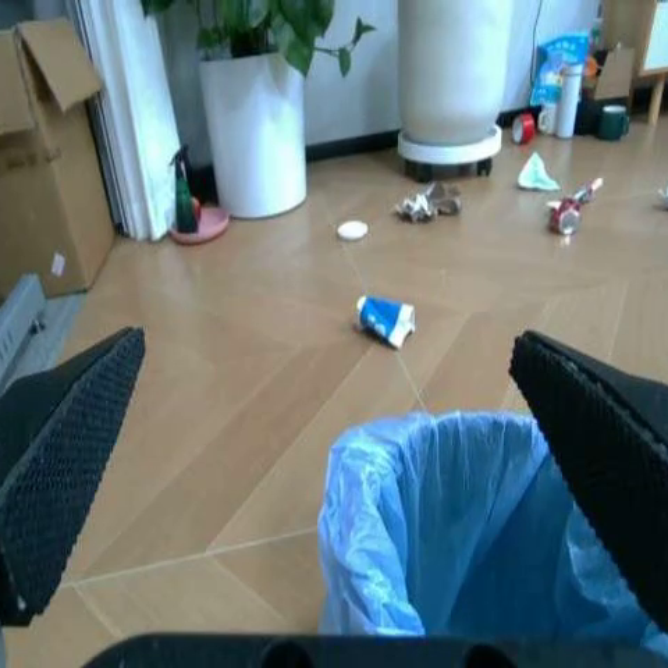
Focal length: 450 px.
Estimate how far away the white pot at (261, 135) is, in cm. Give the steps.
Physical span ≈ 32.3 cm
Endpoints: (210, 142), (303, 131)
Span in the image = √((303 - 210)² + (142 - 131)²) = 94 px
Depth = focal length · physical span / span in the image = 450 · 32.3 / 94 = 154.6 cm
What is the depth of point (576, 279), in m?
1.097
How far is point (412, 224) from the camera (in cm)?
143.0
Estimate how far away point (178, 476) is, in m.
0.770
